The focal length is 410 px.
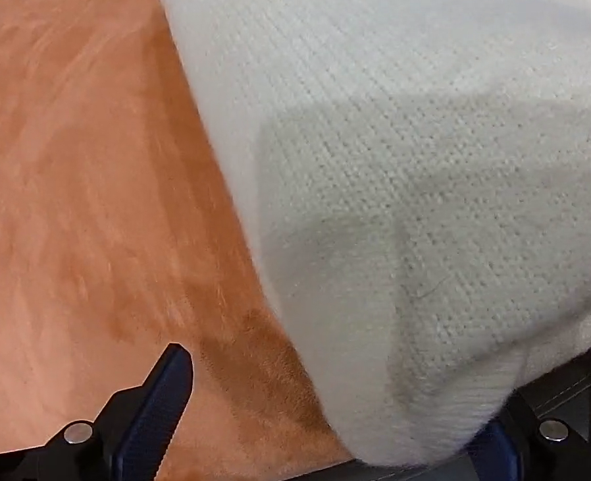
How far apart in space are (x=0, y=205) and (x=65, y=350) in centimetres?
12.6

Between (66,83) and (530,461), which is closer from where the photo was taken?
(530,461)

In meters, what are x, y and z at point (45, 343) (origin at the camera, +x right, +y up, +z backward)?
(-0.136, -0.055, -0.186)

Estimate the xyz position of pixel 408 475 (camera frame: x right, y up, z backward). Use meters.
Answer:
(0.050, -0.107, -0.158)

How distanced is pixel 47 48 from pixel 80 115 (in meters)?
0.137

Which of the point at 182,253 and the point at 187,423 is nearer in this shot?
the point at 187,423

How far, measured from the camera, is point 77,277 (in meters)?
0.193

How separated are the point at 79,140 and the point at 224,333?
0.512ft

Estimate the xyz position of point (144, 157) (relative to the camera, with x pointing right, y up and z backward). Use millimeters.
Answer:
(-82, 44, -207)

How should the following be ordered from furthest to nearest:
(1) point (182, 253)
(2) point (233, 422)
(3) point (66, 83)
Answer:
(3) point (66, 83)
(1) point (182, 253)
(2) point (233, 422)

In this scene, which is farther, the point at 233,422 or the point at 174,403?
the point at 233,422

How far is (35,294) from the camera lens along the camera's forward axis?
7.75 inches

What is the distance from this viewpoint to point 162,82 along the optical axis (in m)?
0.226

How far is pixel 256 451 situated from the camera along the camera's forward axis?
154 mm

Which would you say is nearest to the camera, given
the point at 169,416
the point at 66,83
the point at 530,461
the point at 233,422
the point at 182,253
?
the point at 530,461

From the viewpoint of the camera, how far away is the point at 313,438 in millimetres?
152

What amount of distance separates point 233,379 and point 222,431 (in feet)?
0.080

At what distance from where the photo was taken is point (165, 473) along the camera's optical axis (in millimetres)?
163

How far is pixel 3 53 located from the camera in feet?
1.051

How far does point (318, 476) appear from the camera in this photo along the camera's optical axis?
0.169m

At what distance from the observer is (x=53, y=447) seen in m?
0.066

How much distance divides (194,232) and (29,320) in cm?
11.5

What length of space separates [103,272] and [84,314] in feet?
0.079
